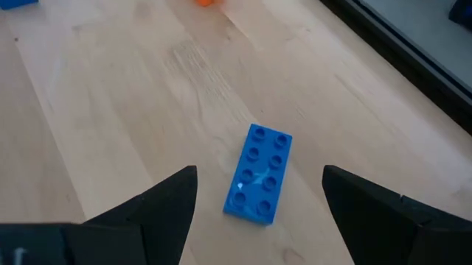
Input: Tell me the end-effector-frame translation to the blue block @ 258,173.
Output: right by 0.1in; down by 0.9in; forward by 1.7in
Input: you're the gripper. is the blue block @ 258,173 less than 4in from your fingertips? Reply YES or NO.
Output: YES
